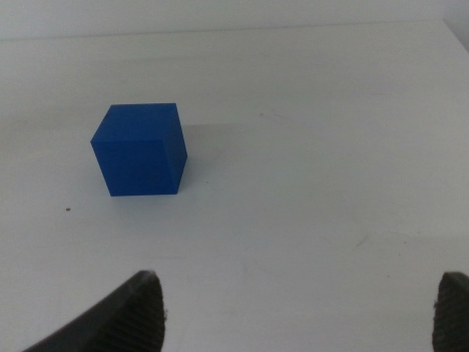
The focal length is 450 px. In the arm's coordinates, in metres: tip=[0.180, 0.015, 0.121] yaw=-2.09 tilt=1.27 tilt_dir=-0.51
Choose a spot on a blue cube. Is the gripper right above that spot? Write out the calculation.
Blue cube: at (140, 148)
Where the gripper would land: below the picture
Offset right in the picture ~ -0.106 m
Offset up in the picture ~ 0.192 m
Picture right, in the arm's axes = (cos(yaw), sin(yaw)) = (cos(-2.09), sin(-2.09)) = (-0.496, -0.868)
Picture up, in the arm's axes = (-sin(yaw), cos(yaw)) = (0.868, -0.496)
Move = offset right * picture right + offset up * picture up = -0.106 * (-0.496, -0.868) + 0.192 * (0.868, -0.496) = (0.219, -0.003) m
Target = tip + move = (0.180, 0.015) + (0.219, -0.003) = (0.399, 0.012) m
Length of the move = sqrt(0.219**2 + (-0.003)**2) = 0.219 m
Lined up (within 0.02 m)? 0.219 >= 0.02, so no
